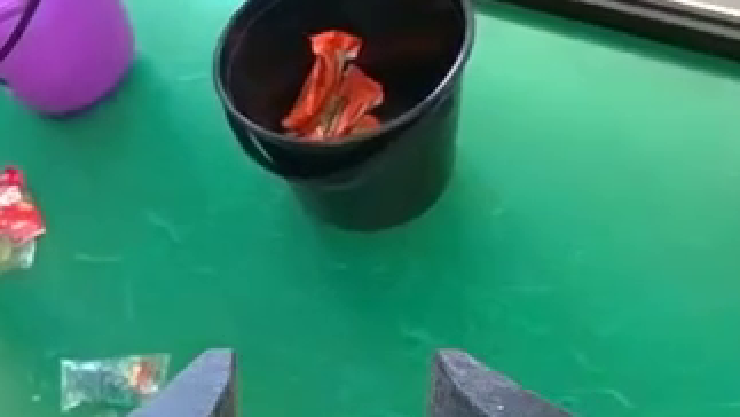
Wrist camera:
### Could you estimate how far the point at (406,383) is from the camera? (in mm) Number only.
427

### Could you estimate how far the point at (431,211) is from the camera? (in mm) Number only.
489

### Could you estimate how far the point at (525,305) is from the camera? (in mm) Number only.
443

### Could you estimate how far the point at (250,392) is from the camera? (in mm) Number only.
439

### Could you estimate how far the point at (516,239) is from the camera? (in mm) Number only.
468

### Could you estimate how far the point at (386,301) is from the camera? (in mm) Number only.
458

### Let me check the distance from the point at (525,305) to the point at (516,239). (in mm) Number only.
45

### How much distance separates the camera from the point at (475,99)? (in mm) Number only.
534

